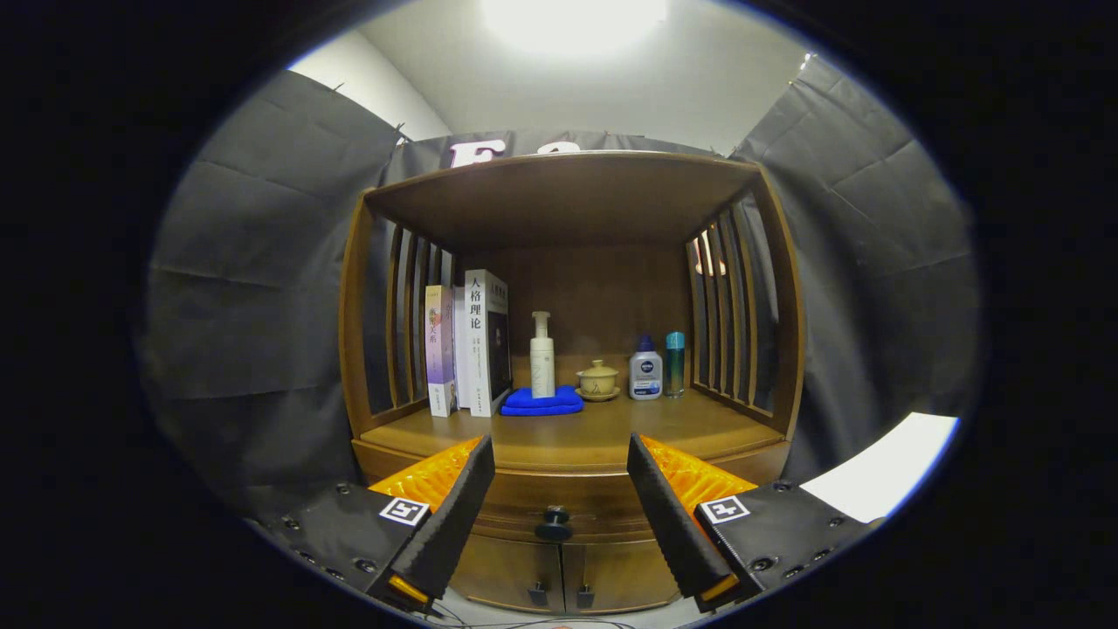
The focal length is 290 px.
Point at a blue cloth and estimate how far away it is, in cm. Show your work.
Position in the image: (521, 404)
Edge pixels: (504, 403), (581, 399)
Size in pixels = √((581 − 504)² + (403 − 399)²) = 77 px
Actual size ≈ 12.5 cm
Depth = focal length × actual size / size in pixels = 290 × 12.5 / 77 = 47.1 cm
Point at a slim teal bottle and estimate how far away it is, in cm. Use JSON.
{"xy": [673, 374], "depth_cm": 51.0}
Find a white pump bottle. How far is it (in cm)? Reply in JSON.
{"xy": [541, 359], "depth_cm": 50.4}
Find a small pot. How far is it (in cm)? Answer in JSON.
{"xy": [599, 376], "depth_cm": 51.0}
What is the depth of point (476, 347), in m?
0.429
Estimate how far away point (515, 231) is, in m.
0.521
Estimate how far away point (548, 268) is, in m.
0.632
